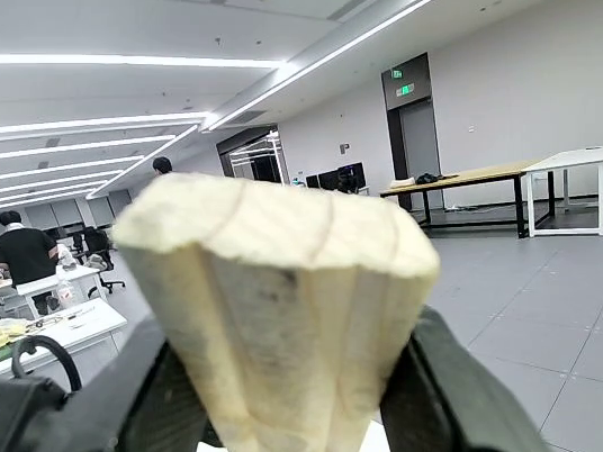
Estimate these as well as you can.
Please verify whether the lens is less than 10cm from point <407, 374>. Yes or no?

Yes.

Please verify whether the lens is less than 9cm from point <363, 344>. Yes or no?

Yes.

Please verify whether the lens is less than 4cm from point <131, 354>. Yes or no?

No.

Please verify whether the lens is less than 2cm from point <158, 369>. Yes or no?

No.

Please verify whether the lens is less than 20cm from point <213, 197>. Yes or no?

Yes.

